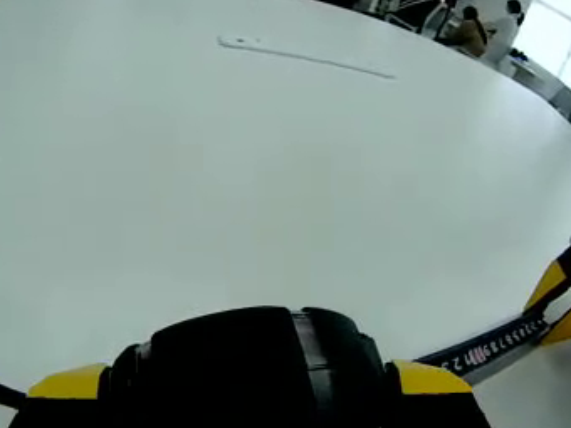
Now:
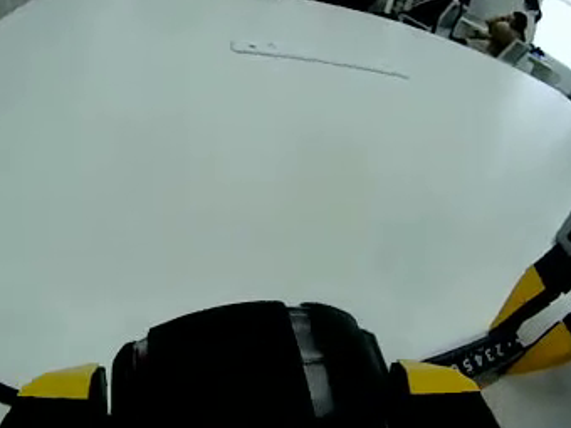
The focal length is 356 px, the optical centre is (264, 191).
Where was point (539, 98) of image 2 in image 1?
[525, 104]
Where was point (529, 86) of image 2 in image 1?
[515, 92]
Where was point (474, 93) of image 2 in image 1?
[460, 96]
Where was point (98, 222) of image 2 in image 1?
[87, 219]
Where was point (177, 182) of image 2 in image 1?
[167, 179]
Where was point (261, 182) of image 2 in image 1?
[252, 181]
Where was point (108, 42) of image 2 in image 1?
[96, 32]
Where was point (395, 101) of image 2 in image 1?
[383, 102]
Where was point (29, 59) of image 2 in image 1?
[15, 46]
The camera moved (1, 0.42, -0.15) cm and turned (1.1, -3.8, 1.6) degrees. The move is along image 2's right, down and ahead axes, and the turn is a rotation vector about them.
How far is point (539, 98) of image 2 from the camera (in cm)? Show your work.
In image 1: (525, 104)
Lens distortion: too large to triangulate
Depth ≈ 64.7 cm
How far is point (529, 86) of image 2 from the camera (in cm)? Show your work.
In image 1: (515, 92)
Lens distortion: too large to triangulate
Depth ≈ 70.5 cm
